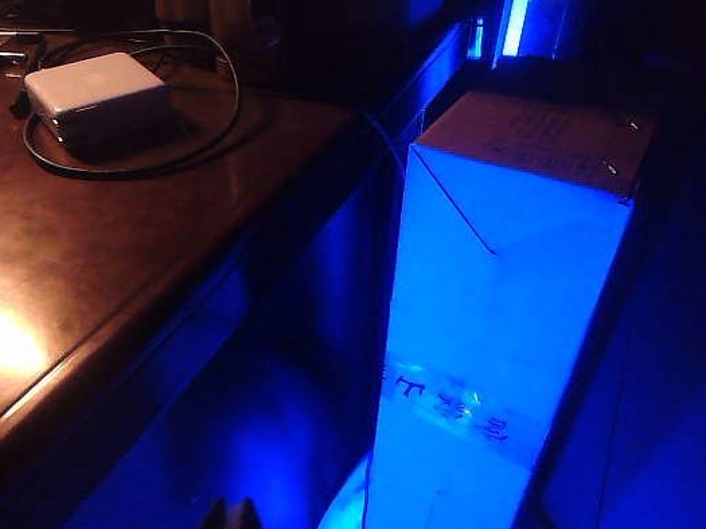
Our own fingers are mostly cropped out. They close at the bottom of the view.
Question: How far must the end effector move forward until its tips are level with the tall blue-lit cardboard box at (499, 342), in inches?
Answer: 9.4 inches

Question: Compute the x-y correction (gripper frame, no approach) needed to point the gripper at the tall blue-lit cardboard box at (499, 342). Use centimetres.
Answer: right by 13.2 centimetres, down by 15.1 centimetres

